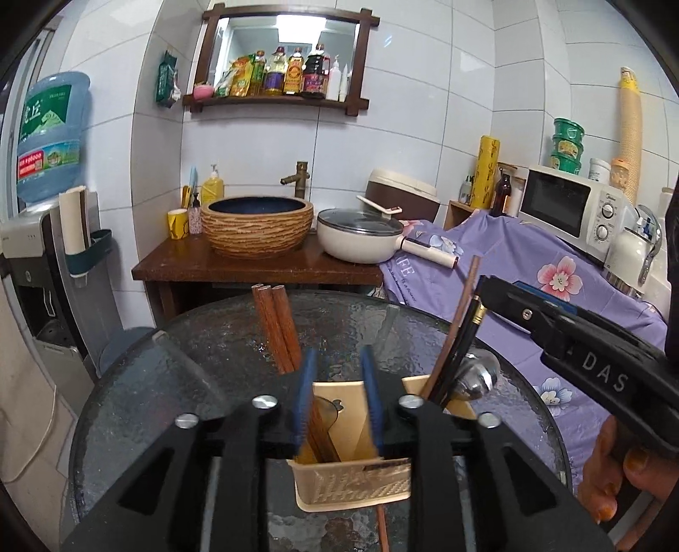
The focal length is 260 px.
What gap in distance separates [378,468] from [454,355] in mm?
107

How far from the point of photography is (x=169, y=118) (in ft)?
2.237

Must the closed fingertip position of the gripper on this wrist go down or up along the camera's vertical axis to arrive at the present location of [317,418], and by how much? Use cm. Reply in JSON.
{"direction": "down", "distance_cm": 6.7}

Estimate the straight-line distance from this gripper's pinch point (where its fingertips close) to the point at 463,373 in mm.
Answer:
128

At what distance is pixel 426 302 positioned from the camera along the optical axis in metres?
0.755

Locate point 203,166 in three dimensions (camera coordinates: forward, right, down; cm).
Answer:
(92.2, -58.2, -51.0)

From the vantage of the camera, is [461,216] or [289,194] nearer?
[289,194]

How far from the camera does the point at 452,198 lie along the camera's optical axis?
119.1cm

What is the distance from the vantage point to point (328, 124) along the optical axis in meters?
0.944

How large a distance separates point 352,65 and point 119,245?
1128 millimetres

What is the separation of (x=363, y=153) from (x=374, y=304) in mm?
743

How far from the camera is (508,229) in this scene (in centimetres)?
81.6

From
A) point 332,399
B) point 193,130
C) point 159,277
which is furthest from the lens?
point 193,130

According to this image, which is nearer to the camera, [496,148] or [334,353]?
[334,353]

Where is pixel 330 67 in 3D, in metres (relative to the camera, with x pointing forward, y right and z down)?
(0.754, -0.032, -0.854)

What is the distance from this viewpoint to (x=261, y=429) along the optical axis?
0.070m

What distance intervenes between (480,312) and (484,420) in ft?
0.471

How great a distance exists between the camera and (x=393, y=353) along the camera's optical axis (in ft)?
1.513

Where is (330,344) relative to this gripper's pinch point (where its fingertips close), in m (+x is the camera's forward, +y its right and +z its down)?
(0.340, -0.015, 0.073)

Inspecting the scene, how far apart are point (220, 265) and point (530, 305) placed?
74.8 centimetres

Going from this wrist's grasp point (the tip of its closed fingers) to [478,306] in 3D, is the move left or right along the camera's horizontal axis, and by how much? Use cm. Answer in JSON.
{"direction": "right", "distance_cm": 11.2}

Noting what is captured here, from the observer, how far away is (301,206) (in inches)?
35.71

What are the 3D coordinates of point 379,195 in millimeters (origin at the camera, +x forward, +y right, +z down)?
(922, 151, -336)

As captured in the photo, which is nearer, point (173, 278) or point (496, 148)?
point (173, 278)

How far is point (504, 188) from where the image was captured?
86.0cm

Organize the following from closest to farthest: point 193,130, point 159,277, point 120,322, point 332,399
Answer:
point 332,399, point 159,277, point 120,322, point 193,130

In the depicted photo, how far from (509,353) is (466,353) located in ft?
1.846
